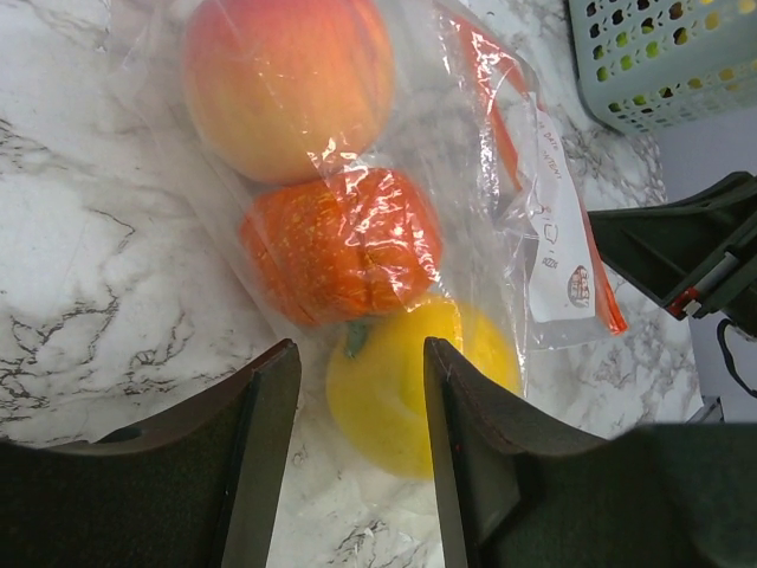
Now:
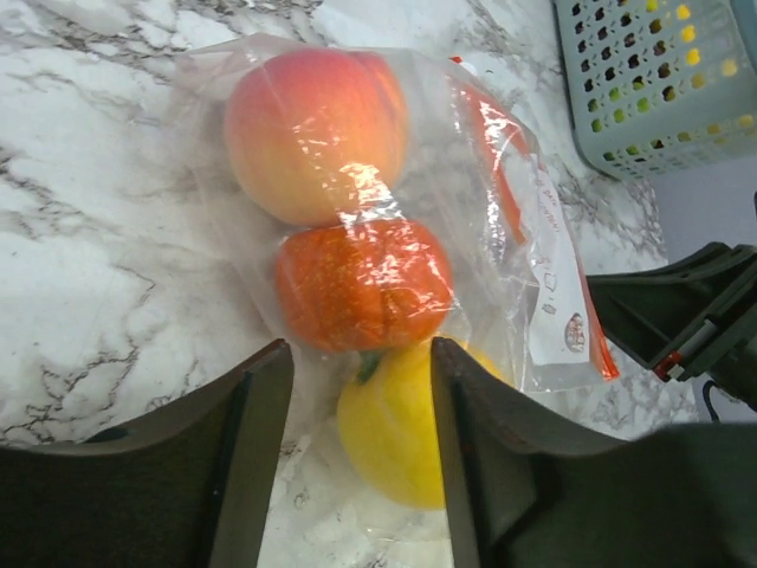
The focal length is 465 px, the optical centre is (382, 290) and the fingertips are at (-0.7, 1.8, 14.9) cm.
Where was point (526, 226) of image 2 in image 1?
[524, 173]
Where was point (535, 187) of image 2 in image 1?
[533, 129]
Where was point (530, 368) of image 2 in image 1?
[531, 326]
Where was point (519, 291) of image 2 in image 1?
[517, 245]
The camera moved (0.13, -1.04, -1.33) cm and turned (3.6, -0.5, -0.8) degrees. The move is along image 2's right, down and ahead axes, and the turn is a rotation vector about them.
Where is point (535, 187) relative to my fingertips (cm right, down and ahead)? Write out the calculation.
Match in image 1: (533, 129)
Lens distortion: small
With the camera's turn undone = (533, 129) rotated by (-3.6, 0.5, 0.8) degrees = (537, 163)
Parallax in y = 163 - 187 = -24 px
Pixels from centre = 163 - 290 = -127 px
Depth = (focal length · move down - pixels from centre · move ahead) / parallax = (465 · (-1.04) - (-127) · (-1.33)) / (-24) = (-483.6 - 168.91) / (-24) = -652.51 / (-24) = 27.2 cm
Right of the camera = (x - centre x) · depth / focal length = (535 - 382) · 27.2 / 465 = 8.9 cm
Down from the camera = (y - centre y) · depth / focal length = (187 - 290) · 27.2 / 465 = -6.0 cm
From the fingertips = (right, down, depth) - fingertips = (8.9, -6.0, 27.2) - (-0.7, 1.8, 14.9) = (9.6, -7.8, 12.3) cm
If I closed now, would that point be between the fingertips? no
